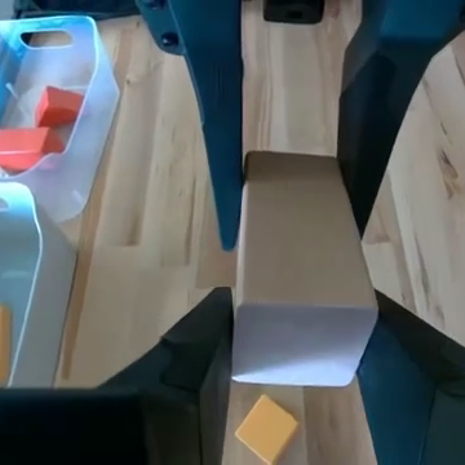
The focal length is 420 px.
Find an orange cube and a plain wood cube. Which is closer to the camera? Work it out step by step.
Orange cube: at (61, 102), depth ≈ 43.9 cm
Plain wood cube: at (308, 308), depth ≈ 8.4 cm
Depths: 8.4 < 43.9
Closer: plain wood cube
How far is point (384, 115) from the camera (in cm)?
12.3
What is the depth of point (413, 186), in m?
0.37
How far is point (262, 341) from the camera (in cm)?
9.0
